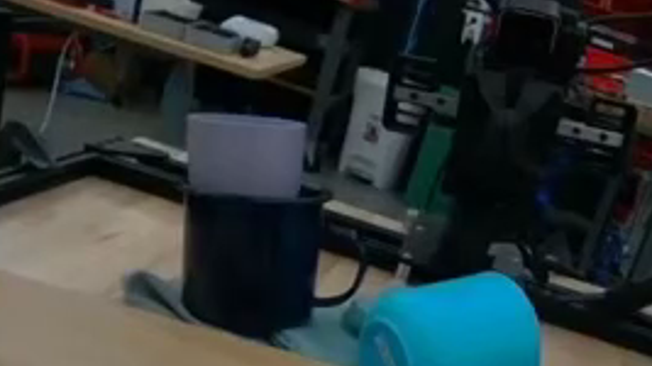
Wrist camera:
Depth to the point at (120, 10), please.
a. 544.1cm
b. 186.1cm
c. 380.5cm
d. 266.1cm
d
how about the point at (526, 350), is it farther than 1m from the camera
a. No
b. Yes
a
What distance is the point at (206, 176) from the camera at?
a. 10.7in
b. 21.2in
b
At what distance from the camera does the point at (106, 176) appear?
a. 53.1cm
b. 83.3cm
b
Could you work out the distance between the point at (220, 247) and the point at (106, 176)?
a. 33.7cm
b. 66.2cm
a
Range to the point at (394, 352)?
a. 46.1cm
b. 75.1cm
a
